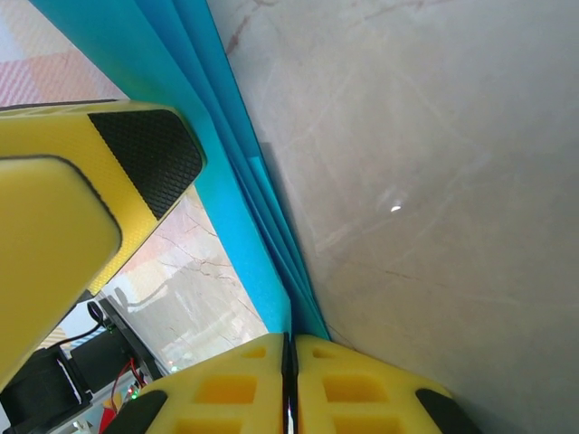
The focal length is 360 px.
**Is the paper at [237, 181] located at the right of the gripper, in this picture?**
no

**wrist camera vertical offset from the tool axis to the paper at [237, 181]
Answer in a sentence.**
Nudge it 4.5 cm up.

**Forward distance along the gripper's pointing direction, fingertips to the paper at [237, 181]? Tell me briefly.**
0.7 cm forward.

